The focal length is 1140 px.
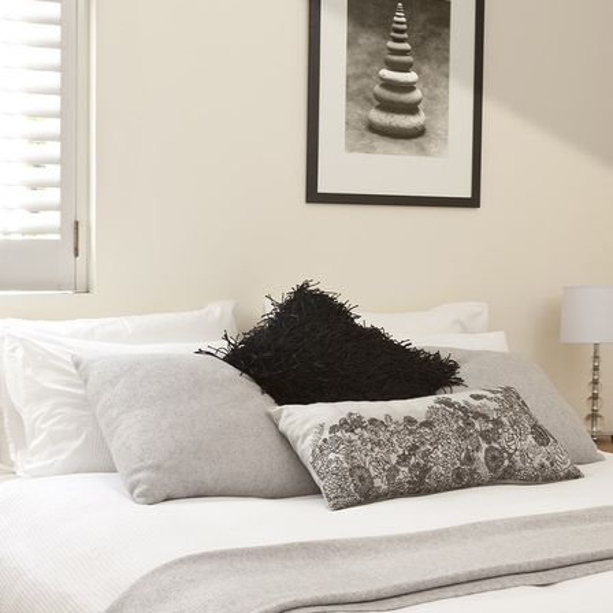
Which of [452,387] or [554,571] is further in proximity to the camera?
[452,387]

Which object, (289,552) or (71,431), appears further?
(71,431)

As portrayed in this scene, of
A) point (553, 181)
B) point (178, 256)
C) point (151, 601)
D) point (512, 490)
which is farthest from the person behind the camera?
point (553, 181)

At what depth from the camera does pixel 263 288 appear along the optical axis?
347 cm

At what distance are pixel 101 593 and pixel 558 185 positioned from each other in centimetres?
257

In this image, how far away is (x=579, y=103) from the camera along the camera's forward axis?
403 centimetres

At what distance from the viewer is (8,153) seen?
3139 mm

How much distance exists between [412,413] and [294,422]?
27 centimetres

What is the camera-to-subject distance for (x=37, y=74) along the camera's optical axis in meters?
3.17

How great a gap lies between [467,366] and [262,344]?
58cm

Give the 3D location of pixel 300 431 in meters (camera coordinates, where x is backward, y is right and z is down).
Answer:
(-2.57, -0.01, 0.28)

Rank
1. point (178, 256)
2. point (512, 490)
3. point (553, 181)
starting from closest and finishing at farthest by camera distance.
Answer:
point (512, 490) → point (178, 256) → point (553, 181)

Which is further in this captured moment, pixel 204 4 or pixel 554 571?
pixel 204 4

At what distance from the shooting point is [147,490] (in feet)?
7.93

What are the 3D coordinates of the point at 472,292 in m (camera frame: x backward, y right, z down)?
(-3.85, 0.56, -0.05)

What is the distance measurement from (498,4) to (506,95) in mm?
301

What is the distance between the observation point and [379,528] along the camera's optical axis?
7.22 feet

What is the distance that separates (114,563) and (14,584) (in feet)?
1.04

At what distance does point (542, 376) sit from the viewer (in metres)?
3.11

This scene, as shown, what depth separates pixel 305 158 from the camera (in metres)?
3.53

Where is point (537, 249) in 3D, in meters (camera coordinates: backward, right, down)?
(-3.97, 0.80, -0.20)

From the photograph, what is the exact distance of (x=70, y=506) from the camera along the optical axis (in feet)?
7.88

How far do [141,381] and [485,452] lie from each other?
2.65 ft
